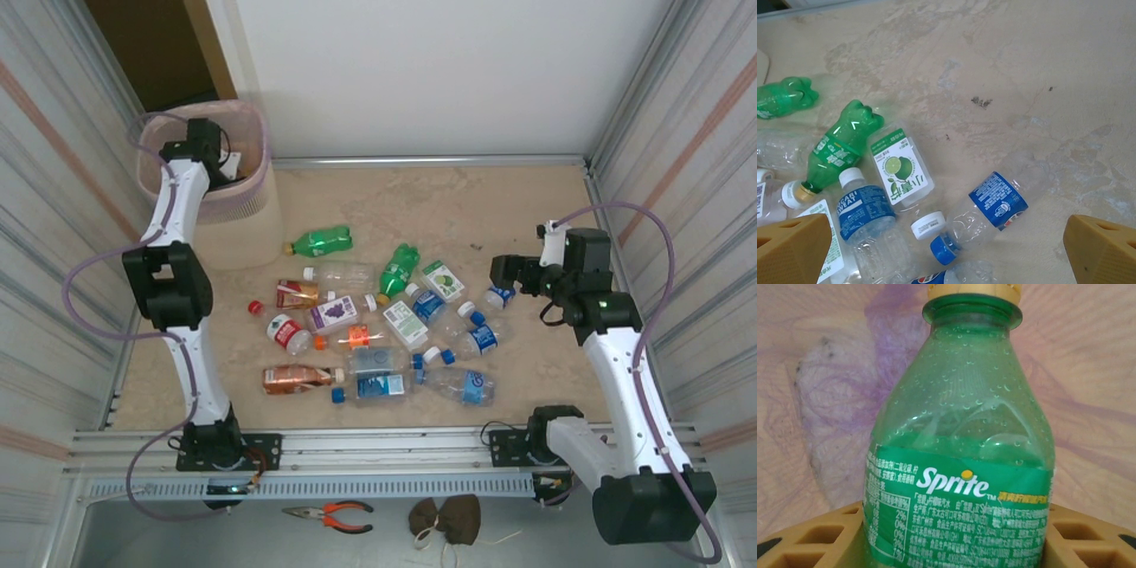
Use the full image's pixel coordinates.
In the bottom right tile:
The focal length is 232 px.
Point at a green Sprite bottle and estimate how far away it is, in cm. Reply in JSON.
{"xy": [958, 432], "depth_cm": 5.8}
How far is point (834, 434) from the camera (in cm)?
21.7
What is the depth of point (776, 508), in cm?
22.4
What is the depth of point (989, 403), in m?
0.061
